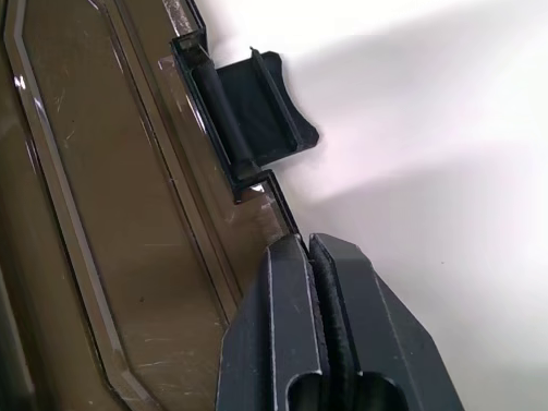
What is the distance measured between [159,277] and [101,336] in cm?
1.9

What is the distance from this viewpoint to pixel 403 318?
0.224ft

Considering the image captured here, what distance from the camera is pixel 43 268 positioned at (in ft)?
0.337

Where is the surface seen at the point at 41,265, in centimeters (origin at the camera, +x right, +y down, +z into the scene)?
(-5.8, 1.5, 10.3)

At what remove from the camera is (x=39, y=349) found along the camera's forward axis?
96 millimetres

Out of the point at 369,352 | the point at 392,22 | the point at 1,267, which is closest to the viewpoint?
the point at 369,352

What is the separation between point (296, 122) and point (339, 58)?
0.026 metres

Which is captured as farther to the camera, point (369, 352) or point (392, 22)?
point (392, 22)

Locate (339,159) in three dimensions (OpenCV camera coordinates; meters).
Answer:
(0.018, -0.013, 0.121)

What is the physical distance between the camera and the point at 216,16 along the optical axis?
0.135 m

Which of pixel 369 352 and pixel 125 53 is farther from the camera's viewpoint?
pixel 125 53

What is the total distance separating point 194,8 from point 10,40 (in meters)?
0.056

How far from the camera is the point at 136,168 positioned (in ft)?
0.365

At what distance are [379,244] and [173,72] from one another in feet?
0.240

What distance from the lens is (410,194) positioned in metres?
0.118

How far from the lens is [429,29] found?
13.6 cm

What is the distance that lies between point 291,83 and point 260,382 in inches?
3.69

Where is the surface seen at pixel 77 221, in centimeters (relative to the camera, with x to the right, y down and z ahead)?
(-5.0, 0.4, 10.7)

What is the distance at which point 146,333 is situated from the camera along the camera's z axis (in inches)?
3.88

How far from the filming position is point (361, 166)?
0.396 feet

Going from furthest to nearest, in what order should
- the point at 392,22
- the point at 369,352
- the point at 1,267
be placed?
1. the point at 392,22
2. the point at 1,267
3. the point at 369,352

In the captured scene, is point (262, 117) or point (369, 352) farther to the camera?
point (262, 117)

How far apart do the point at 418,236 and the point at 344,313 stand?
0.055m
